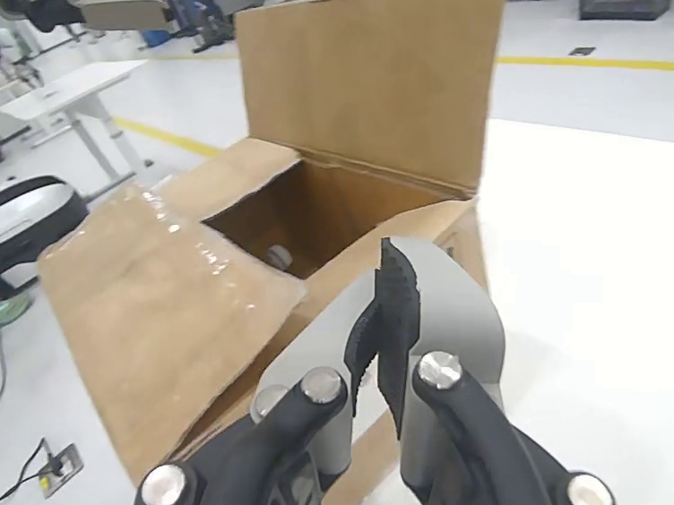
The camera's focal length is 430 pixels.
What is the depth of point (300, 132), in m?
0.387
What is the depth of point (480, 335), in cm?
9.9
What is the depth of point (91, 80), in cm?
187.3
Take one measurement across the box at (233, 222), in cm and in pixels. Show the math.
Actual span ≈ 30.4 cm
Edge pixels: (59, 322), (491, 75)
Span in pixels = √((491 − 59)² + (322 − 75)²) = 498 px
